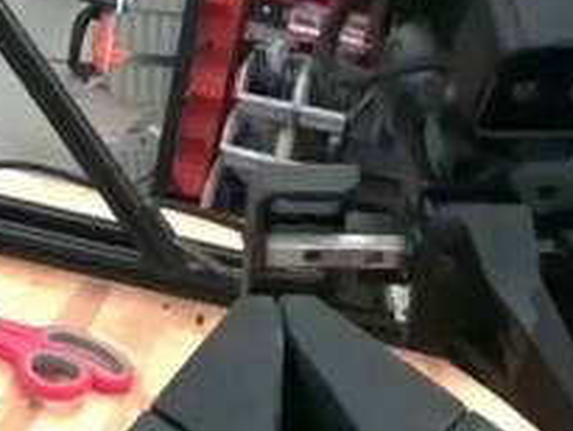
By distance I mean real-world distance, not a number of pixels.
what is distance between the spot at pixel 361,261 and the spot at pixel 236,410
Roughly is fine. Around 9 inches
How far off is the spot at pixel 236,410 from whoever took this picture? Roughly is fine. Around 3 inches
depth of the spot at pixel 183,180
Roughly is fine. Around 98 inches
